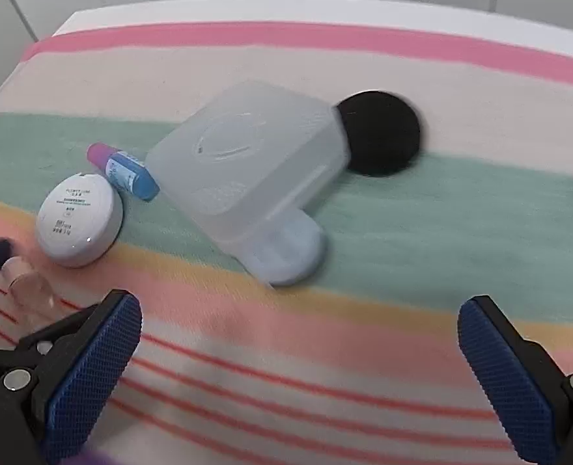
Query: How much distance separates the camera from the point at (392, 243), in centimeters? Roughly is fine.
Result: Its depth is about 18 cm.
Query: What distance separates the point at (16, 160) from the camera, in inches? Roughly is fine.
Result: That's 10 in.
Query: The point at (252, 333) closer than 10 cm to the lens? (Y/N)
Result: N
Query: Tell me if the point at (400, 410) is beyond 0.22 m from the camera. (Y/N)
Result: N
